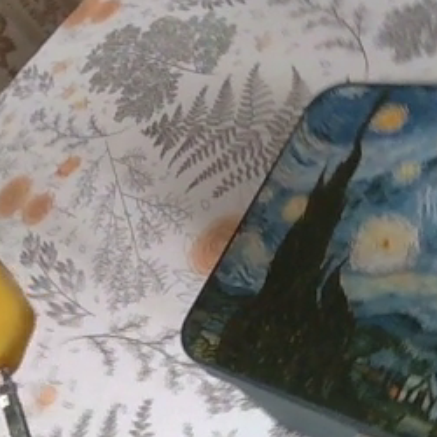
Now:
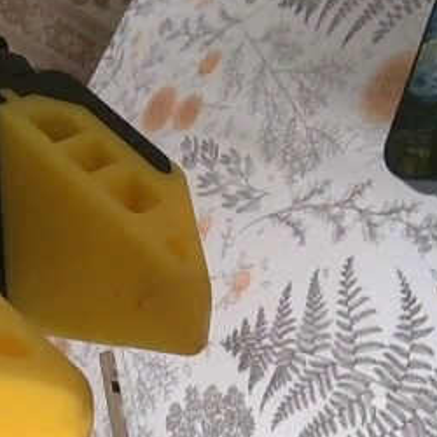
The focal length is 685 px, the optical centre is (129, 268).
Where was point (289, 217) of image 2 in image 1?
[104, 344]
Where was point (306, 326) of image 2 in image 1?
out of view
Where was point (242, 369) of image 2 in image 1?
out of view
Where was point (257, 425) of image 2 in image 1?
out of view
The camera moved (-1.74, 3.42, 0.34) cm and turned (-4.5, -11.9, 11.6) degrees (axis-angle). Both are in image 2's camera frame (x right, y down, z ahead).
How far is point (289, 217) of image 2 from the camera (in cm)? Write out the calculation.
In image 1: (104, 344)
Lens distortion: small
Without the rotation = (104, 344) rotated by (4.5, 11.9, -11.6) degrees = (257, 280)
Disparity in y = 280 − 217 = 63 px
Pixels from centre = 280 − 268 = 12 px
Depth = (focal length × move down − pixels from centre × move ahead) / disparity = (685 × 3.42 − 12 × 0.34) / 63 = (2342.7 − 4.08) / 63 = 2338.62 / 63 = 37.1 cm
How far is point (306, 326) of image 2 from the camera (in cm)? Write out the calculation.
In image 1: out of view, so can't triangulate
Depth ≈ 33.9 cm
